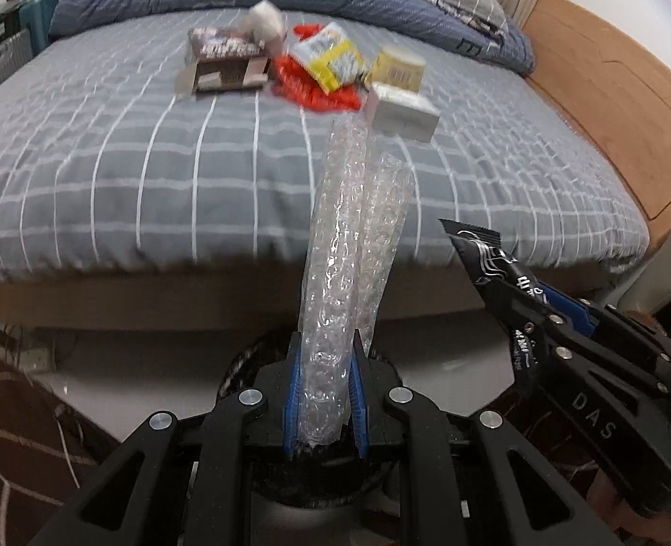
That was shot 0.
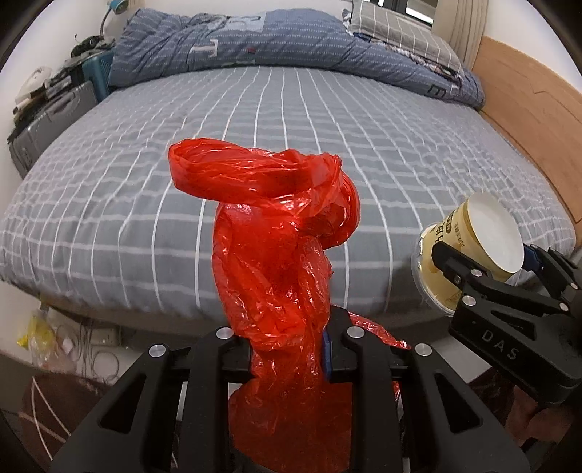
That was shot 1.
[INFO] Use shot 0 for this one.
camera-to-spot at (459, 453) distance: 0.063 m
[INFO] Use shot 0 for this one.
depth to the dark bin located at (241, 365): 0.385 m
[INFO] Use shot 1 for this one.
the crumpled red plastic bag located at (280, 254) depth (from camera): 0.086 m
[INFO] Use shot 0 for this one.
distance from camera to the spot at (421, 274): 0.356 m
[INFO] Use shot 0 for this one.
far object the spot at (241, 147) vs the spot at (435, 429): the spot at (241, 147)
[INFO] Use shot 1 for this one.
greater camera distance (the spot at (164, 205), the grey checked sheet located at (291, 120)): the grey checked sheet located at (291, 120)
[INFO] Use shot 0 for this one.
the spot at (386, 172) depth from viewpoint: 0.137 m
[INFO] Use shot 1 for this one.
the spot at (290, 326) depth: 0.077 m
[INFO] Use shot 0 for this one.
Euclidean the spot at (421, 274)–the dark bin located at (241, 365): 0.272 m
